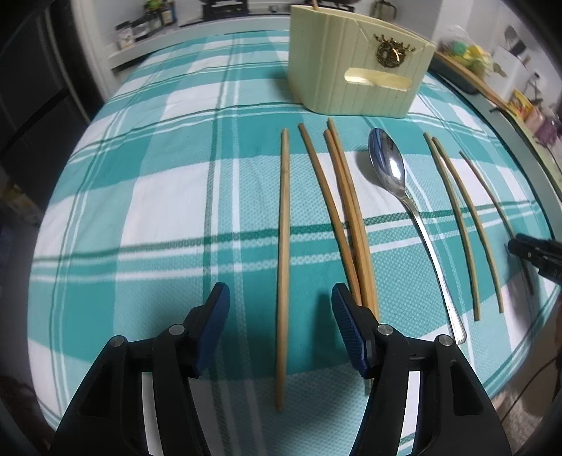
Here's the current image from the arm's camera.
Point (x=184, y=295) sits 13.2 cm from the camera.
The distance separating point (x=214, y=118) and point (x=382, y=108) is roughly 20.6 cm.
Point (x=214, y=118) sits 21.7 cm from the camera.
